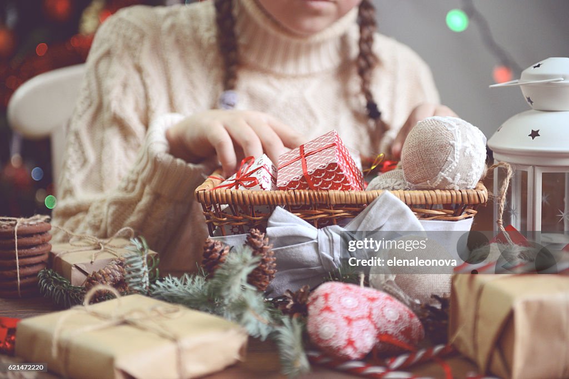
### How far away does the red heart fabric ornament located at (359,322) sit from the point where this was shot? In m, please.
0.632 meters

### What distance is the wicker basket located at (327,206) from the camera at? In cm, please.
74.1 centimeters

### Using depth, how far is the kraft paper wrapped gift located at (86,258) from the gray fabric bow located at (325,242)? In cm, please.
24.8 centimeters

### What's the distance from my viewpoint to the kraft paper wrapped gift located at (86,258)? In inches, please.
31.3 inches

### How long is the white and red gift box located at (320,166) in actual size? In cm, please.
7.7 centimeters

